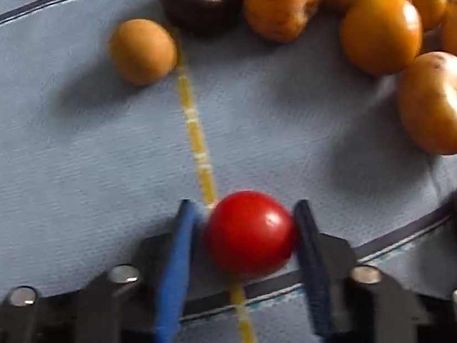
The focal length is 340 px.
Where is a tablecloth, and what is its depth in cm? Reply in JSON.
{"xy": [26, 122], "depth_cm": 13.3}
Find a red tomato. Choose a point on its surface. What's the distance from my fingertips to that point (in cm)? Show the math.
Where the fingertips would meet: pixel (242, 216), depth ≈ 13.1 cm
Red tomato: pixel (250, 233), depth ≈ 10.2 cm
Ahead = object depth − fingertip depth = 10.2 − 13.1 = -2.9 cm
Right of the fingertips ≈ 0.2 cm
Down from the fingertips ≈ -0.2 cm
Total distance = √(ahead² + right² + down²) = √((-2.9)² + 0.2² + (-0.2)²) = 2.9 cm
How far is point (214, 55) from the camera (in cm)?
15.3
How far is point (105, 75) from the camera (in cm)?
14.4
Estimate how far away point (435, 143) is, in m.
0.127
